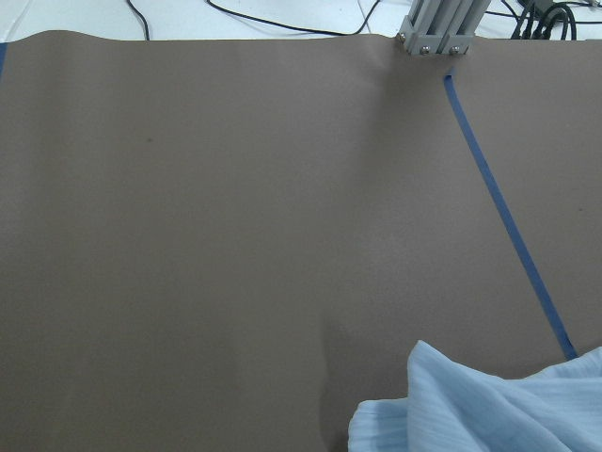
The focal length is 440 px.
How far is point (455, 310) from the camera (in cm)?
31.3
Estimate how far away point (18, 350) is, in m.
0.260
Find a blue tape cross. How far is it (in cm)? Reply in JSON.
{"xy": [523, 253], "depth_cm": 34.4}
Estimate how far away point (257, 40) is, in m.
0.419
